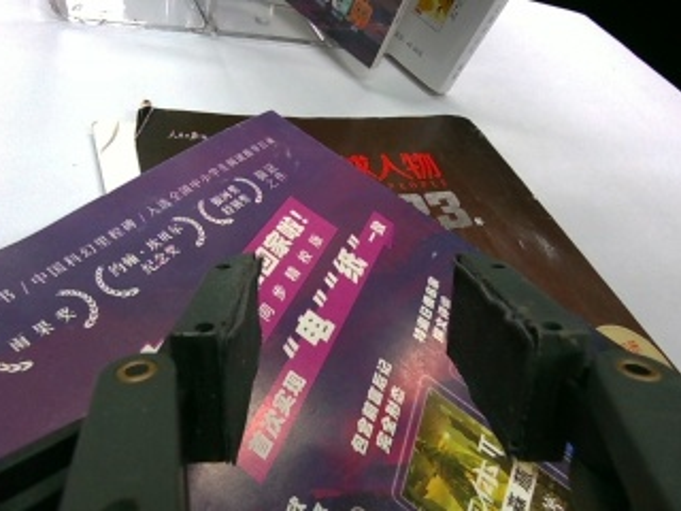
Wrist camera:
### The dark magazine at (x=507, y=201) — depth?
Roughly 9.8 in.

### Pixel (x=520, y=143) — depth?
Roughly 12.1 in.

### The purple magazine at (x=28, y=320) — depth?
Roughly 4.5 in.

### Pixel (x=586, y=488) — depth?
Roughly 2.6 in.

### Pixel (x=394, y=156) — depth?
Roughly 9.4 in.

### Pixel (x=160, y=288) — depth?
Roughly 5.4 in.

